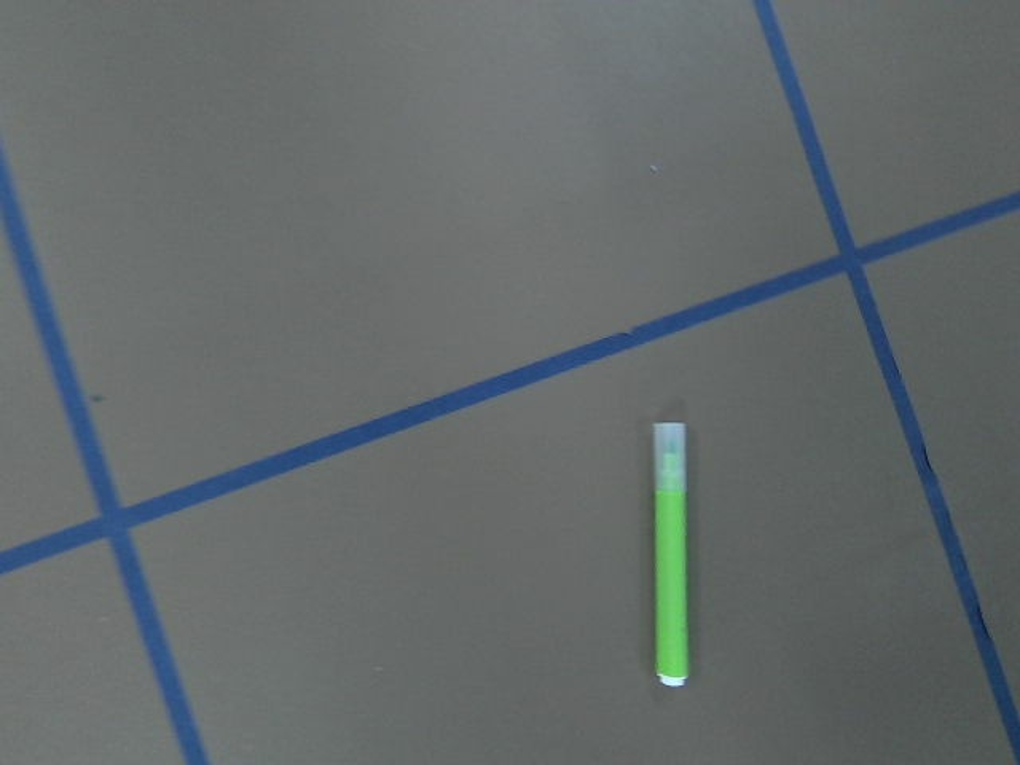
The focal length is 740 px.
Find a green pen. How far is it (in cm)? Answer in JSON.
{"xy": [671, 434], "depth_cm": 38.2}
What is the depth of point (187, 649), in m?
0.358
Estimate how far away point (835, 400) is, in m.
0.407
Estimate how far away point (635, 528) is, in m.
0.390
